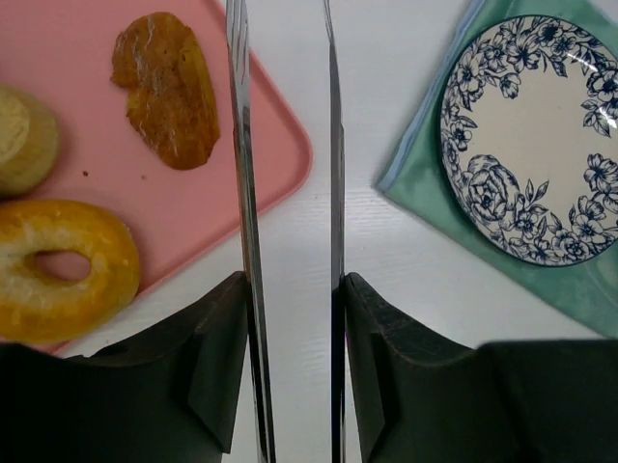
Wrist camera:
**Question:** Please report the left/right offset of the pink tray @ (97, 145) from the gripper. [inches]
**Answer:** My estimate is 5.4 inches to the left.

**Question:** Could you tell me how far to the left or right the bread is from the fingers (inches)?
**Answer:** Best guess: 3.3 inches to the left.

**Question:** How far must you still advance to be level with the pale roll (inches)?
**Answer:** Roughly 3.6 inches ahead of the tips.

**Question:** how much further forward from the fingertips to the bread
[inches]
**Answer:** Roughly 5.7 inches.

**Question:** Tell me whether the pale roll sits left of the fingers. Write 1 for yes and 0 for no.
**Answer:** 1

